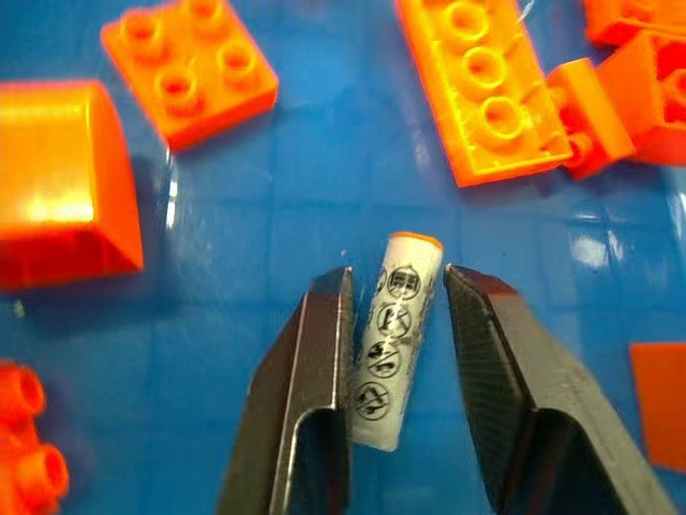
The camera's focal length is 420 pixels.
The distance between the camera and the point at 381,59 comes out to 0.127 metres.
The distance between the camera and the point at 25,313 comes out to 0.093 metres.
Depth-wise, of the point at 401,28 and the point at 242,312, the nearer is the point at 242,312.
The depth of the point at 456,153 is 0.118 metres.
